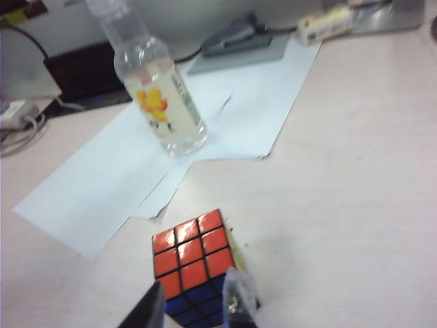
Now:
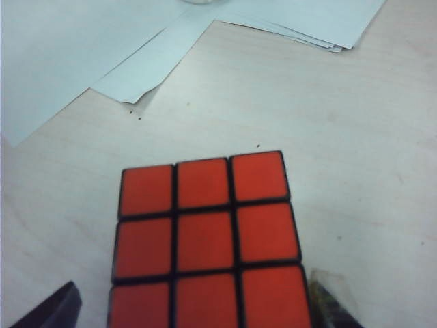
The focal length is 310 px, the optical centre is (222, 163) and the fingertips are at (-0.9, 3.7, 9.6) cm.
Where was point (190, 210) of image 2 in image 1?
[182, 242]
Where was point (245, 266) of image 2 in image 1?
[207, 254]
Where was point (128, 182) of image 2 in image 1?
[155, 240]
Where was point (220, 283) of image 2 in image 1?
[198, 264]
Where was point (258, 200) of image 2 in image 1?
[209, 230]
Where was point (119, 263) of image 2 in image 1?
[156, 270]
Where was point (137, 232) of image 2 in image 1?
[162, 257]
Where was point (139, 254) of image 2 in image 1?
[164, 264]
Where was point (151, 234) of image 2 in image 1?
[168, 255]
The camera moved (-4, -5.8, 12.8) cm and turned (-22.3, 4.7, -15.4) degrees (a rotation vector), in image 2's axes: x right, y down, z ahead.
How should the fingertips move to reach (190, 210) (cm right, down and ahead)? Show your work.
In image 1: (182, 242)
Lens distortion: small
Without the rotation = (182, 242) rotated by (22.3, -4.7, 15.4) degrees = (153, 104)
Parallax in y = 104 - 210 = -106 px
Pixels from centre = 104 - 163 = -59 px
Depth = (focal length · move down - pixels from centre · move ahead) / parallax = (310 · (-5.8) - (-59) · 12.8) / (-106) = (-1798 - (-755.2)) / (-106) = -1042.8 / (-106) = 9.8 cm
Right of the camera = (x - centre x) · depth / focal length = (190 - 222) · 9.8 / 310 = -1.0 cm
Down from the camera = (y - centre y) · depth / focal length = (210 - 163) · 9.8 / 310 = 1.5 cm
From the fingertips = (right, down, depth) - fingertips = (-1.0, 1.5, 9.8) - (-0.9, 3.7, 9.6) = (-0.1, -2.2, 0.2) cm
Between the fingers? maybe
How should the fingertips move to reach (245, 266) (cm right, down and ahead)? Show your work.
In image 1: (207, 254)
Lens distortion: small
Without the rotation = (207, 254) rotated by (22.3, -4.7, 15.4) degrees = (175, 122)
Parallax in y = 122 - 266 = -144 px
Pixels from centre = 122 - 163 = -41 px
Depth = (focal length · move down - pixels from centre · move ahead) / parallax = (310 · (-5.8) - (-41) · 12.8) / (-144) = (-1798 - (-524.8)) / (-144) = -1273.2 / (-144) = 8.8 cm
Right of the camera = (x - centre x) · depth / focal length = (245 - 222) · 8.8 / 310 = 0.7 cm
Down from the camera = (y - centre y) · depth / focal length = (266 - 163) · 8.8 / 310 = 2.9 cm
From the fingertips = (right, down, depth) - fingertips = (0.7, 2.9, 8.8) - (-0.9, 3.7, 9.6) = (1.6, -0.8, -0.8) cm
Between the fingers? maybe
